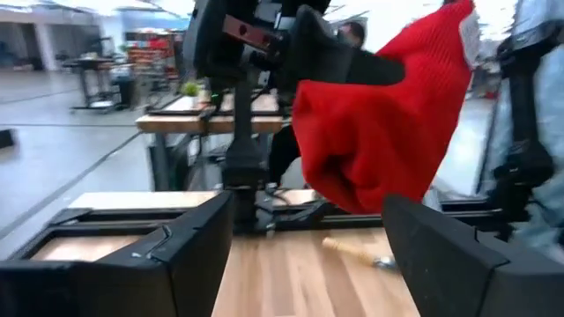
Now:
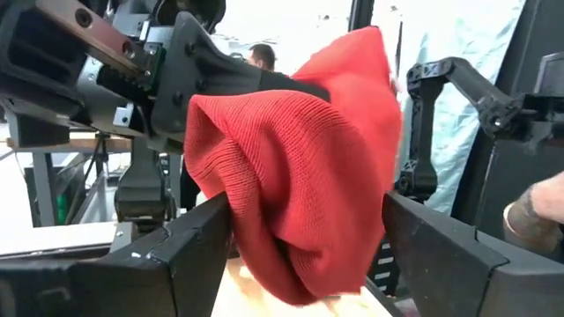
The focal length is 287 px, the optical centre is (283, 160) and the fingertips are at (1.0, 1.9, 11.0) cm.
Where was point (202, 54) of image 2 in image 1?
[313, 36]
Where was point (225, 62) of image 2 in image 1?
[328, 42]
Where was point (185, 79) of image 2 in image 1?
[301, 57]
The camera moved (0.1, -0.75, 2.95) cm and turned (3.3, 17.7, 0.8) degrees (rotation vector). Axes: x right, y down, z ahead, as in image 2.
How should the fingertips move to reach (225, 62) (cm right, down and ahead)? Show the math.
Same point in image 1: (328, 42)
Lens distortion: small, but the point shifts too little to triangulate reliably
Depth by eye: about 13.9 cm
Right of the camera = (x - centre x) * depth / focal length = (225 - 283) * 13.9 / 287 = -2.8 cm
Down from the camera = (y - centre y) * depth / focal length = (62 - 160) * 13.9 / 287 = -4.7 cm
From the fingertips = (right, down, depth) - fingertips = (-2.8, -4.7, 13.9) - (1.0, 1.9, 11.0) = (-3.8, -6.6, 2.9) cm
Is that point where the fingertips would close? no
